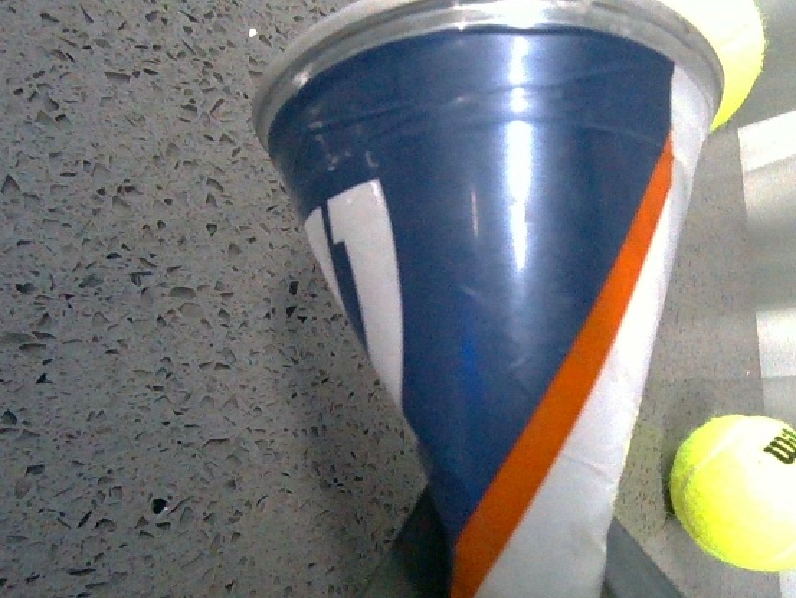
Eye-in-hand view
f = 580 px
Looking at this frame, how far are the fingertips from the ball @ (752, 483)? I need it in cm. Approximately 18.8 cm
